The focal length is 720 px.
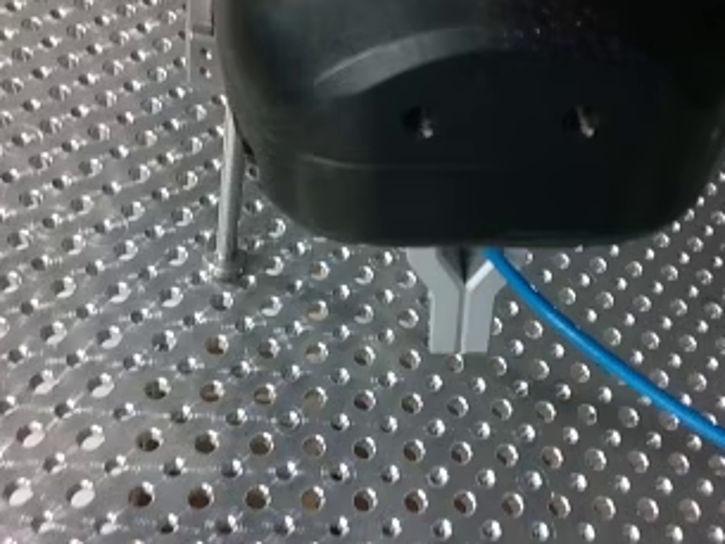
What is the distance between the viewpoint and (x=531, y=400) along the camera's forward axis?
310mm

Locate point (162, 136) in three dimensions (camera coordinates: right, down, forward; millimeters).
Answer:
(-92, -62, 343)

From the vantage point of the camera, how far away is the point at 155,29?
0.376 meters

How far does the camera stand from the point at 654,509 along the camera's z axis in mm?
295

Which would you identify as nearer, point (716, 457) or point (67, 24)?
point (716, 457)

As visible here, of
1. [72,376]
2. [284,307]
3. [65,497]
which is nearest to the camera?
[65,497]

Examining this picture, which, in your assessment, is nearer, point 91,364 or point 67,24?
point 91,364

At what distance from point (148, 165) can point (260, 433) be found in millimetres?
135

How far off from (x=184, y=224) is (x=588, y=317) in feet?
0.631

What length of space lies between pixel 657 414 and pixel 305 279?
170 mm

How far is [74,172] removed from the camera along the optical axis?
32.4cm

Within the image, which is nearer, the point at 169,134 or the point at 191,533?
the point at 191,533

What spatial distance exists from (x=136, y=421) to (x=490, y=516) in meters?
0.141

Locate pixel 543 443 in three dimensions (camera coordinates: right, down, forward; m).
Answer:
(0.077, 0.073, 0.301)

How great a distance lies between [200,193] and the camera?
1.087 feet

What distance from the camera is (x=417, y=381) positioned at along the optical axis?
0.304 m

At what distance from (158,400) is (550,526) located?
16.1 centimetres

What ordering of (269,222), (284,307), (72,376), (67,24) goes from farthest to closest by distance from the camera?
(67,24)
(269,222)
(284,307)
(72,376)

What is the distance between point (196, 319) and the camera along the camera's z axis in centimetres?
30.1

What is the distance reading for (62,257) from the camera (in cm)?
30.2

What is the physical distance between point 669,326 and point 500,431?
0.112 meters

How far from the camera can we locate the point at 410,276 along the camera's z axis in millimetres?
331

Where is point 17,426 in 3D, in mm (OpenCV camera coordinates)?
(-122, 55, 265)
